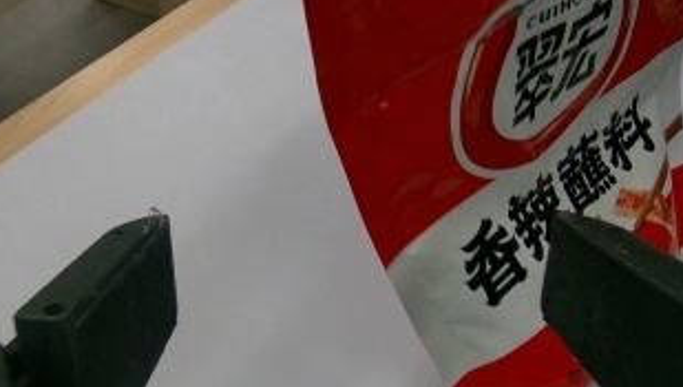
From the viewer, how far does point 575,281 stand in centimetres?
9.0

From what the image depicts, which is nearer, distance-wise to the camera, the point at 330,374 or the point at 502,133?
the point at 502,133

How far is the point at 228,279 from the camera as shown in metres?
0.270

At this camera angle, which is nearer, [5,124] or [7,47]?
[5,124]

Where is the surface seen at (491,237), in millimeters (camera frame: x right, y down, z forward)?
(50, 15, 165)

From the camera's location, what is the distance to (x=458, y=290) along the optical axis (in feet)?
0.527

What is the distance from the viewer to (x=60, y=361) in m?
0.059

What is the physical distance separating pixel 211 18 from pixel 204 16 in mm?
10

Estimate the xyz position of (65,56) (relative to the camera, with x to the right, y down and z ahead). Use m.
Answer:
(-0.956, -0.474, 1.609)

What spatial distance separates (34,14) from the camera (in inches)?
72.13

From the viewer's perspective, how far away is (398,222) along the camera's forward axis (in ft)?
0.468

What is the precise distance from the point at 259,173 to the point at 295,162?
25mm

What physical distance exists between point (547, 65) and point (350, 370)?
0.519 feet

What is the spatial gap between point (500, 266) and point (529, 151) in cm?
4.0

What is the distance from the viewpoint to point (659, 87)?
20.4cm

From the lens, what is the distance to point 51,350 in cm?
5.9

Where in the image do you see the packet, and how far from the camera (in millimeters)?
[513, 102], 152 millimeters

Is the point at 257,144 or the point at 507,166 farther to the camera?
the point at 257,144
